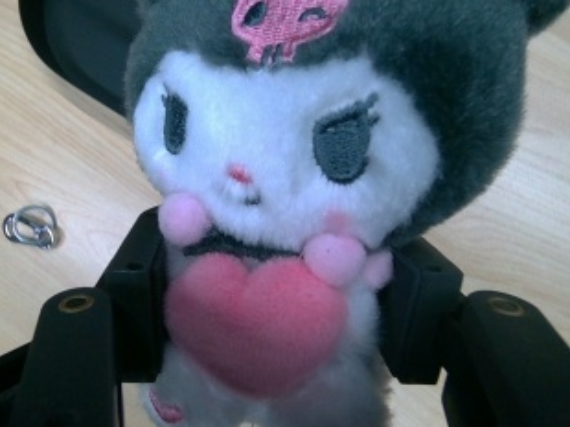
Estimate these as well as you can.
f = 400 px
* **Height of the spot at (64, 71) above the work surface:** 0.0 cm.
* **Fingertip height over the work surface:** 17.4 cm.
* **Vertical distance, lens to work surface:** 28.6 cm.
